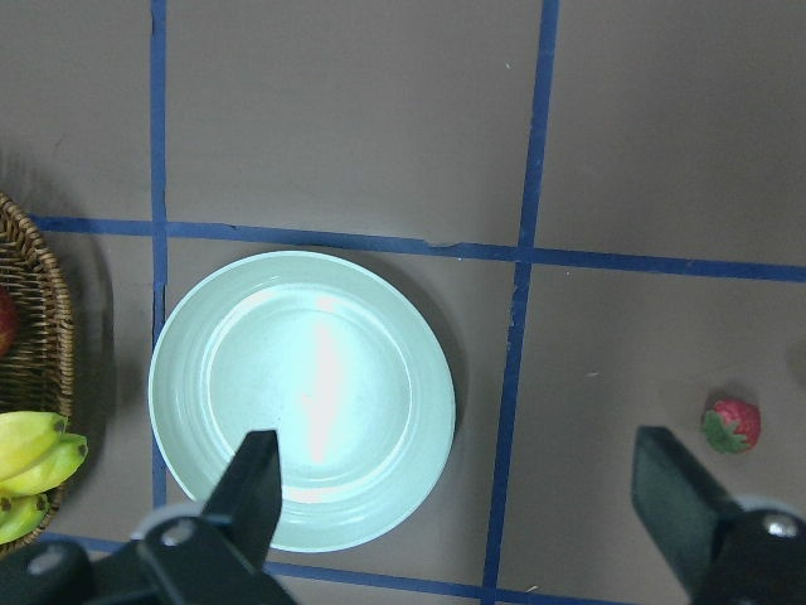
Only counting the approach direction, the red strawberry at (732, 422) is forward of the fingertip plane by 0.18 meters.
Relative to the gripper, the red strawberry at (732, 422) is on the right.
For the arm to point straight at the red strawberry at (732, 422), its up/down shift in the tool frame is 0.07 meters down.
